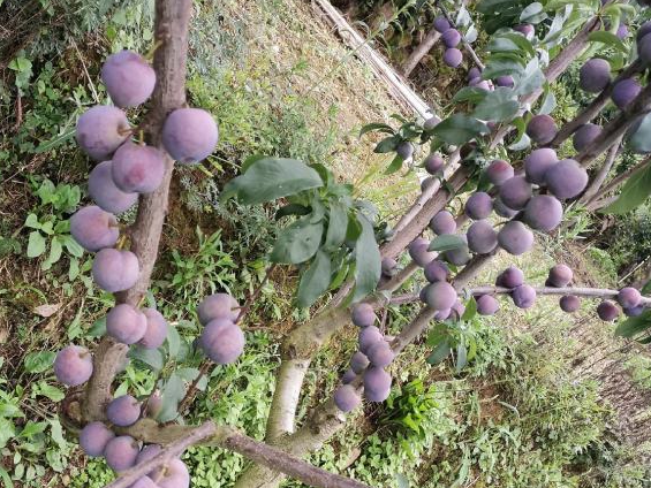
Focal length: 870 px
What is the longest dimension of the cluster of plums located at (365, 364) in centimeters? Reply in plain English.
The object referred to as the cluster of plums located at (365, 364) is roughly 13.3 centimetres long.
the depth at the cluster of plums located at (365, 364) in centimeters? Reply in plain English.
From the viewpoint of this photo, the cluster of plums located at (365, 364) is 106.7 centimetres away.
